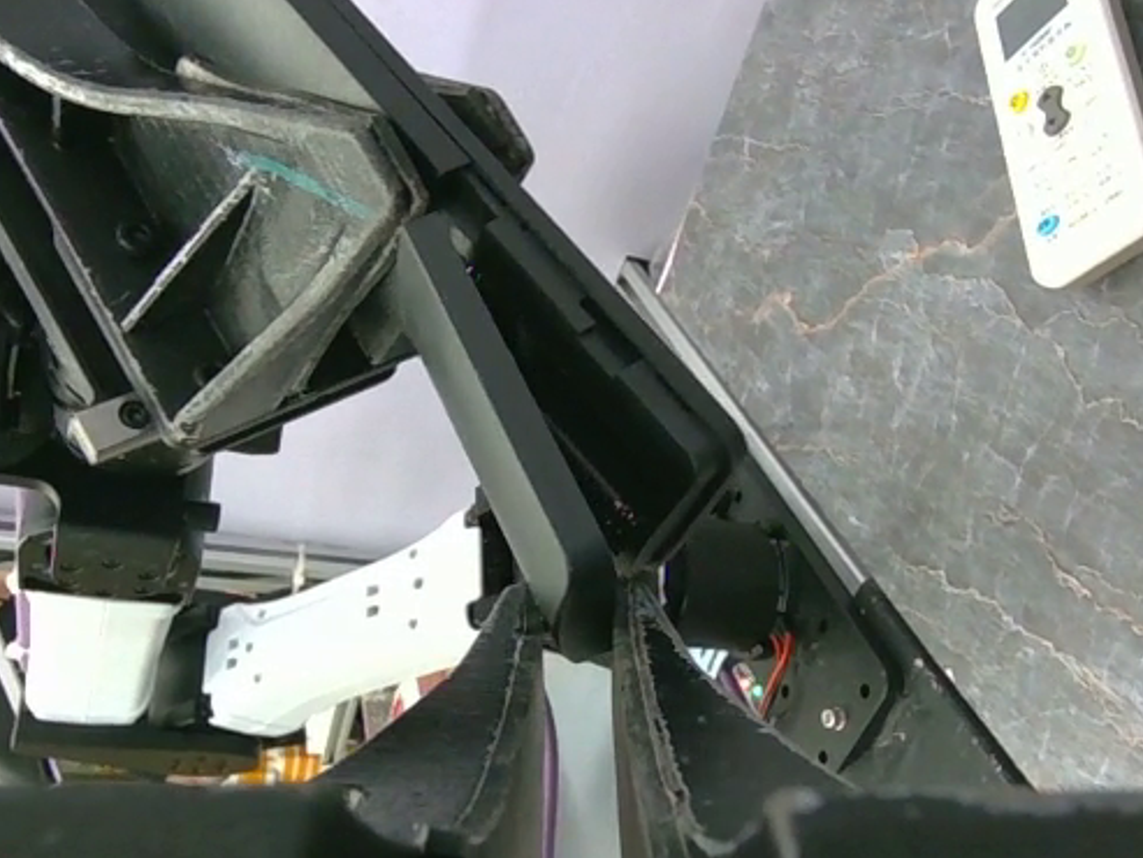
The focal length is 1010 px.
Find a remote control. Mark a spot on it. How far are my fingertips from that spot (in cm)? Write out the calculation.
Where the fingertips would meet: at (581, 605), depth ≈ 14.9 cm
Remote control: at (1069, 105), depth ≈ 33.6 cm
Ahead = object depth - fingertip depth = 33.6 - 14.9 = 18.7 cm
Right of the fingertips ≈ 16.3 cm
Down from the fingertips ≈ -14.7 cm
Total distance = √(ahead² + right² + down²) = √(18.7² + 16.3² + (-14.7)²) = 28.8 cm
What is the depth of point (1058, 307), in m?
0.36
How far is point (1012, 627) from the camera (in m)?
0.36
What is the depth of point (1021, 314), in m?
0.37
